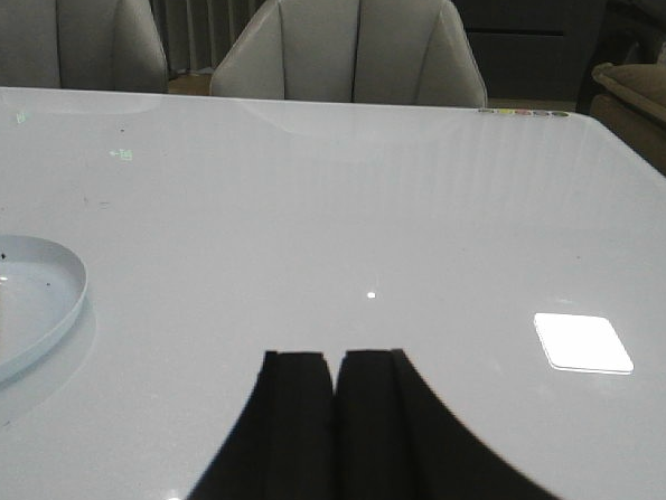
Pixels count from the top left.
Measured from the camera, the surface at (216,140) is 70.7 centimeters away.
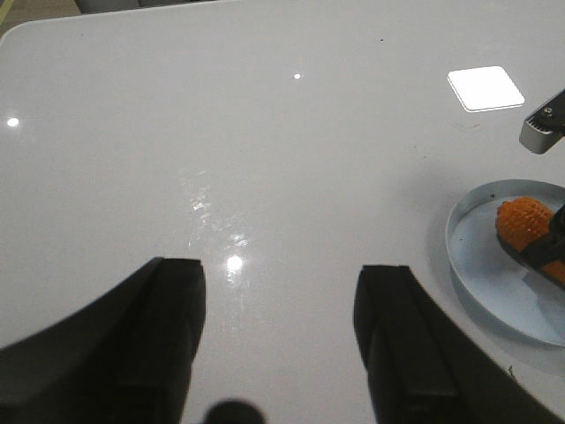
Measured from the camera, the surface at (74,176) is 53.4 centimeters away.
